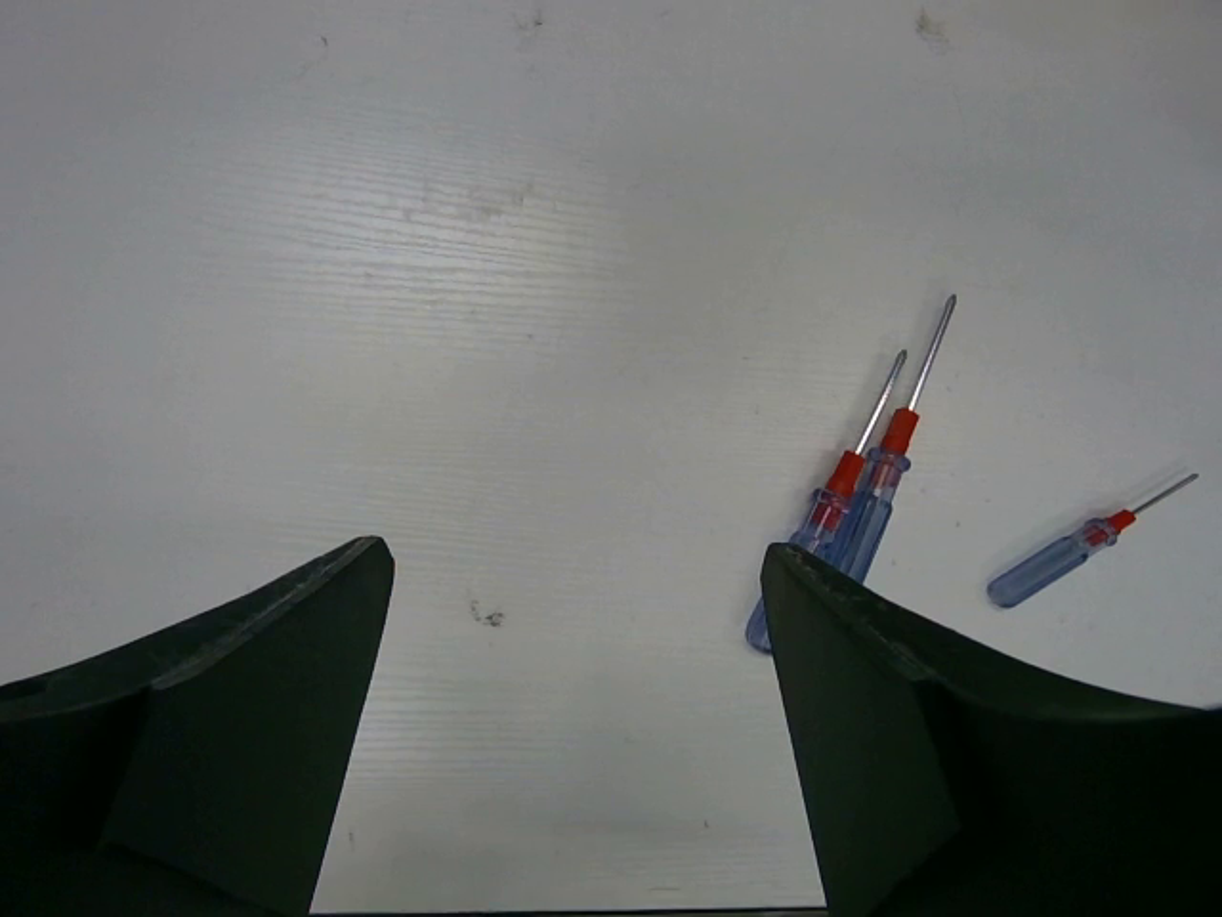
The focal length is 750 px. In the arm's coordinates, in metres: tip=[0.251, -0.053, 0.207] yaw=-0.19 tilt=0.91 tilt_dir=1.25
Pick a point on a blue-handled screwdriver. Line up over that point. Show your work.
Blue-handled screwdriver: at (867, 520)
Where the gripper would land: (524, 514)
Error right in the image ≈ 0.159 m
Error up in the image ≈ -0.003 m
Image right, in the arm's axes = (cos(yaw), sin(yaw)) = (cos(-0.19), sin(-0.19)) = (0.982, -0.189)
Image up, in the arm's axes = (-sin(yaw), cos(yaw)) = (0.189, 0.982)
Move = error right × image right + error up × image up = 0.159 × (0.982, -0.189) + (-0.003) × (0.189, 0.982) = (0.156, -0.033) m
Target = tip + move = (0.251, -0.053) + (0.156, -0.033) = (0.407, -0.086) m
Length of the move = √(0.156² + (-0.033)²) = 0.159 m
Lined up to begin with (within 0.02 m)? 0.159 ≥ 0.02, so no
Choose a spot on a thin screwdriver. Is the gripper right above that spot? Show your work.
Thin screwdriver: at (1066, 553)
Where the gripper would land: (524, 514)
Error right in the image ≈ 0.268 m
Error up in the image ≈ -0.020 m
Image right, in the arm's axes = (cos(yaw), sin(yaw)) = (cos(-0.19), sin(-0.19)) = (0.982, -0.189)
Image up, in the arm's axes = (-sin(yaw), cos(yaw)) = (0.189, 0.982)
Move = error right × image right + error up × image up = 0.268 × (0.982, -0.189) + (-0.020) × (0.189, 0.982) = (0.259, -0.070) m
Target = tip + move = (0.251, -0.053) + (0.259, -0.070) = (0.510, -0.123) m
Length of the move = √(0.259² + (-0.070)²) = 0.268 m
Lined up (within 0.02 m)? 0.268 ≥ 0.02, so no
